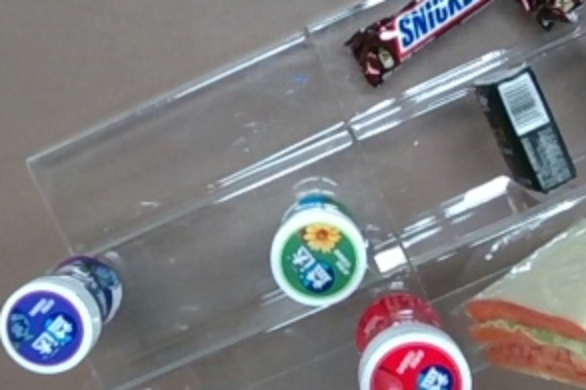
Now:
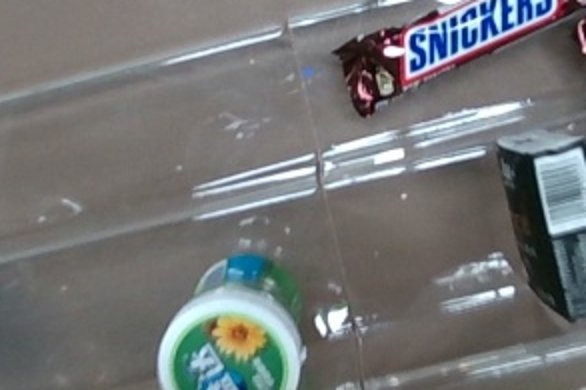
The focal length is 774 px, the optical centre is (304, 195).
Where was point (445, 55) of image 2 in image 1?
[426, 30]
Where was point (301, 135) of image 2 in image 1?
[331, 109]
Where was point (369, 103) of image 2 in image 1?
[377, 75]
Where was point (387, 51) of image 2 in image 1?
[383, 35]
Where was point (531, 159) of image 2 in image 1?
[495, 86]
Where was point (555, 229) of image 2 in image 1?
[521, 131]
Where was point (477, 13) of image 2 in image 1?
out of view
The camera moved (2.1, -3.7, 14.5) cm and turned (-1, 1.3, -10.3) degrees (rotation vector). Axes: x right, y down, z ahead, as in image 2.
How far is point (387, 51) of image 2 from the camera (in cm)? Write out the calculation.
In image 1: (383, 35)
Lens distortion: small
With the camera's turn undone = (383, 35) rotated by (1, -1.3, 10.3) degrees = (394, 37)
Disparity in y = 37 − 51 = -14 px
Pixels from centre = 37 − 195 = -158 px
Depth = (focal length × move down − pixels from centre × move ahead) ÷ disparity = (774 × (-3.7) − (-158) × 14.5) ÷ (-14) = (-2863.8 − (-2291)) ÷ (-14) = -572.8 ÷ (-14) = 40.9 cm
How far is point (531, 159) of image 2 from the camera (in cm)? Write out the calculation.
In image 1: (495, 86)
Lens distortion: small
With the camera's turn undone = (495, 86) rotated by (1, -1.3, 10.3) degrees = (494, 107)
Disparity in y = 107 − 159 = -52 px
Pixels from centre = 107 − 195 = -88 px
Depth = (focal length × move down − pixels from centre × move ahead) ÷ disparity = (774 × (-3.7) − (-88) × 14.5) ÷ (-52) = (-2863.8 − (-1276)) ÷ (-52) = -1587.8 ÷ (-52) = 30.5 cm
